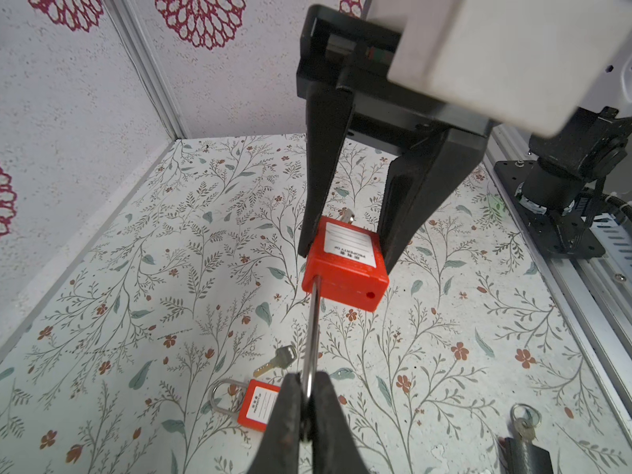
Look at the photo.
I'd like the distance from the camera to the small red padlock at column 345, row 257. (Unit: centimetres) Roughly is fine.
13
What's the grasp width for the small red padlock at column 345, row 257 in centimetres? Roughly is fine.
4
